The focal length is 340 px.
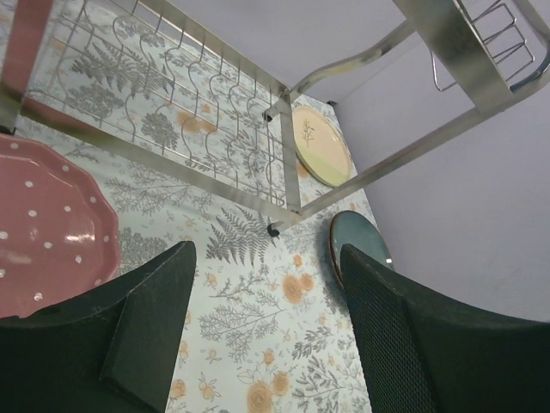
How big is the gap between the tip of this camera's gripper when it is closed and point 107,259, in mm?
244

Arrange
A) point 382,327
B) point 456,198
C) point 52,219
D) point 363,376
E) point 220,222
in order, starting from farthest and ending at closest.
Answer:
point 456,198
point 363,376
point 220,222
point 52,219
point 382,327

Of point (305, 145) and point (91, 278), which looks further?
point (305, 145)

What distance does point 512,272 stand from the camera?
2.207ft

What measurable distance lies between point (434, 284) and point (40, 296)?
30.01 inches

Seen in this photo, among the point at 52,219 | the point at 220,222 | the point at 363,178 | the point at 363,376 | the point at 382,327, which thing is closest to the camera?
the point at 382,327

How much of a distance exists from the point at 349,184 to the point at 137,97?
32.8 cm

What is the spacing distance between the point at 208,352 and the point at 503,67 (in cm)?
79.8

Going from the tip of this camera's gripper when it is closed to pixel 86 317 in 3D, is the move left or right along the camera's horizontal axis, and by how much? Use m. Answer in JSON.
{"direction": "left", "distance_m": 0.036}

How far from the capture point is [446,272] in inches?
29.78

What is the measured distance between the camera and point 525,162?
0.669 meters

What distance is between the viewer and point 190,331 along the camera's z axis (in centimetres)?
39.7

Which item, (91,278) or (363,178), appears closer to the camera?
(91,278)

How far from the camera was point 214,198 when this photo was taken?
0.508 m

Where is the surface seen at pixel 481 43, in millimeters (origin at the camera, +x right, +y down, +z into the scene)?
(176, -136, 274)

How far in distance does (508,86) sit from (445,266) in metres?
0.536

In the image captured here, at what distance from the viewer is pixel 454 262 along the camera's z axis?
74.6cm

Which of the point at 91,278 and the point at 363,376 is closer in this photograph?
the point at 91,278

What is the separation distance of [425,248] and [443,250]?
0.130 ft

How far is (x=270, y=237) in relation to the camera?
0.557 m

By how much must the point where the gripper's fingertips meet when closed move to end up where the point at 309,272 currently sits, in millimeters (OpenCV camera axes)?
(74, 91, 439)

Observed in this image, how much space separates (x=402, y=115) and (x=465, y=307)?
86.4 cm

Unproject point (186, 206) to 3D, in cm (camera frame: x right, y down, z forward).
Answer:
(-11.3, -0.4, 46.6)

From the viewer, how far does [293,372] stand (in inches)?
18.71

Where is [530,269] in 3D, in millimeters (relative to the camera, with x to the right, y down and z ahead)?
(515, 118, 653)

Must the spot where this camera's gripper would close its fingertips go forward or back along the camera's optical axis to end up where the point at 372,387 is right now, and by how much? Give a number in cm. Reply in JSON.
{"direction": "back", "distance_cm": 4.8}

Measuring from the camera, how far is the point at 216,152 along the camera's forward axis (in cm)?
55.0
